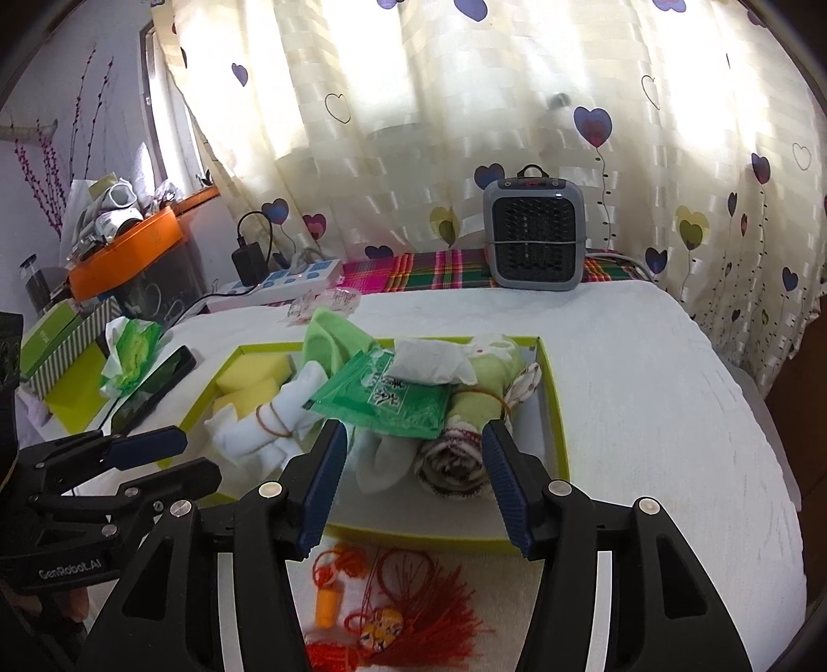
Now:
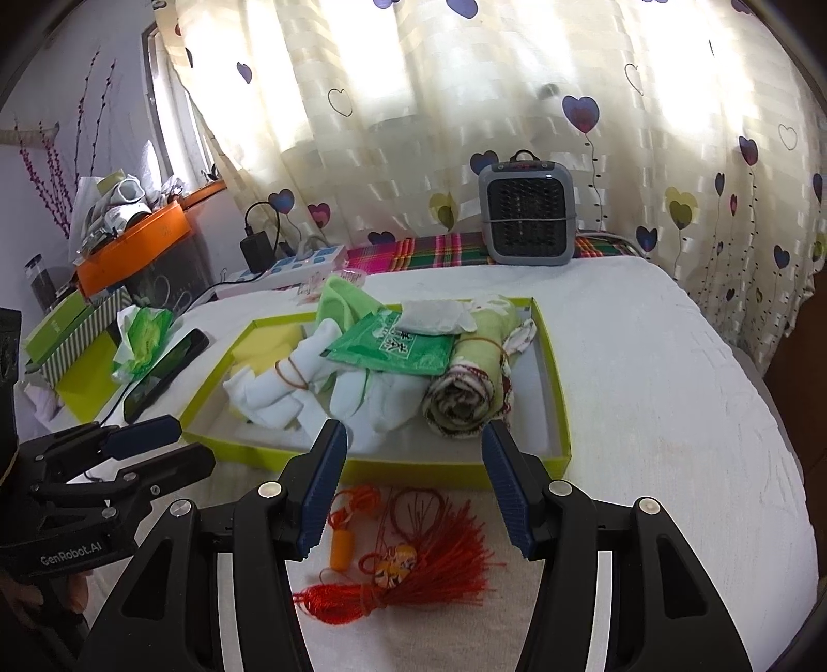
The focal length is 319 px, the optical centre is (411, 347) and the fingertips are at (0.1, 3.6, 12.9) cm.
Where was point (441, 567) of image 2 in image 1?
[428, 635]
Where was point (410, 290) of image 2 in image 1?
[406, 315]
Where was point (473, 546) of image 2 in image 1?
[462, 613]
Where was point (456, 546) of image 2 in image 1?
[444, 614]
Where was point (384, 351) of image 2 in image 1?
[373, 404]
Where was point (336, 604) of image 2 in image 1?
[321, 663]
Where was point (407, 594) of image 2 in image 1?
[392, 658]
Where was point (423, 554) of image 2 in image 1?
[410, 619]
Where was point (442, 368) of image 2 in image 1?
[436, 429]
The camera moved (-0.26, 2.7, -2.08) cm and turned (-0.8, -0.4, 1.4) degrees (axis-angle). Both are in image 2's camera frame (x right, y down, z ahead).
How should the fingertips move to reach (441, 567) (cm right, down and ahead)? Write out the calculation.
Same point in image 1: (428, 635)
Lens distortion: too large to triangulate
Depth by eye ≈ 12.2 cm
Right of the camera ≈ 1.4 cm
Down from the camera ≈ 10.3 cm
Offset = (right, down, depth) − fingertips = (1.4, 10.3, 12.2) − (0.1, 3.6, 12.9) = (1.3, 6.7, -0.7) cm
Between the fingers? no
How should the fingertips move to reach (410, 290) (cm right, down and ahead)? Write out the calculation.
Same point in image 1: (406, 315)
Lens distortion: small
With the camera's turn undone = (406, 315) rotated by (0.8, 0.4, -1.4) degrees = (407, 311)
Shift in y = 311 − 290 = 21 px
Pixels from centre = 311 − 347 = -36 px
Depth = (focal length × move down − pixels from centre × move ahead) / shift = (319 × 2.7 − (-36) × (-2.08)) / 21 = (861.3 − 74.88) / 21 = 786.42 / 21 = 37.4 cm
Right of the camera = (x − centre x) × depth / focal length = (410 − 411) × 37.4 / 319 = -0.1 cm
Down from the camera = (y − centre y) × depth / focal length = (290 − 347) × 37.4 / 319 = -6.7 cm
Offset = (right, down, depth) − fingertips = (-0.1, -6.7, 37.4) − (0.1, 3.6, 12.9) = (-0.2, -10.3, 24.5) cm
Between the fingers? no
